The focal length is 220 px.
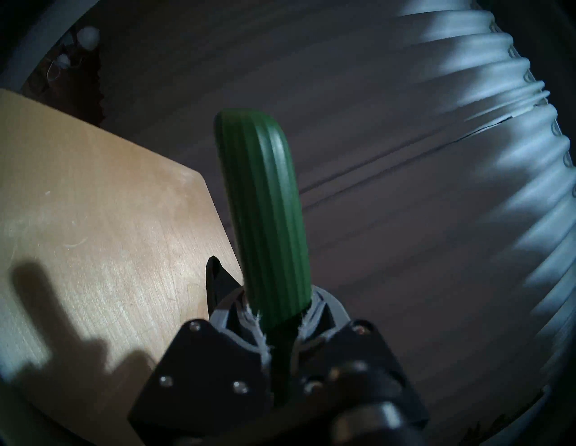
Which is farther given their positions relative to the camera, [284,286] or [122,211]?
[122,211]

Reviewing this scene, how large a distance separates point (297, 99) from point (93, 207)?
3.451 ft

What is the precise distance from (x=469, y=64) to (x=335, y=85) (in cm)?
81.3

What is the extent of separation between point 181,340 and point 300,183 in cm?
99.5

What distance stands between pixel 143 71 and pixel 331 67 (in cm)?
108.8

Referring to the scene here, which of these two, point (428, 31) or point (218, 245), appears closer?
point (218, 245)

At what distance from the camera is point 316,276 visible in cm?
104.2

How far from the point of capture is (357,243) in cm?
101.9

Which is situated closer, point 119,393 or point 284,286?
point 284,286

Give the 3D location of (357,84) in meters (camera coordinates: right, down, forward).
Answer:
(0.358, -0.670, 1.002)

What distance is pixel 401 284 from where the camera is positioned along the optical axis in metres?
0.998

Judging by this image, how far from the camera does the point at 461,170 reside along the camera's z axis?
957mm

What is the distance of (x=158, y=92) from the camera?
3.624 ft

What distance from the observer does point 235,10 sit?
107.0 cm

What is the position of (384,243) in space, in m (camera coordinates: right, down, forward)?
(0.469, 0.101, 1.005)

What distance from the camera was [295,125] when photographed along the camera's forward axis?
3.400 feet

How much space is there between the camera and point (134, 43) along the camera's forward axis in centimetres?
112.4

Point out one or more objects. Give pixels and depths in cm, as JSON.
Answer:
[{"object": "ribbed green handle", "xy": [264, 218], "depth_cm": 8.2}, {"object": "table", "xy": [93, 202], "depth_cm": 19.7}]
